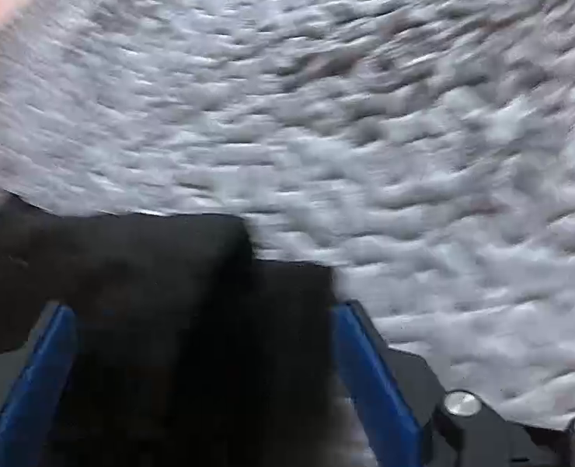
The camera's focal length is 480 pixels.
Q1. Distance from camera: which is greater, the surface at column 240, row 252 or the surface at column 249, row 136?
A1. the surface at column 249, row 136

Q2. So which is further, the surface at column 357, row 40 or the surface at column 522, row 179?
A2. the surface at column 357, row 40

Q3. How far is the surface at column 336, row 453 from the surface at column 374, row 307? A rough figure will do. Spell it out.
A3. seven centimetres

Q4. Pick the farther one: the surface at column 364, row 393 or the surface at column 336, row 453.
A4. the surface at column 336, row 453

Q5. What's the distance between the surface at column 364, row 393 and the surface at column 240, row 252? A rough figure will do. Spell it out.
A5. thirteen centimetres

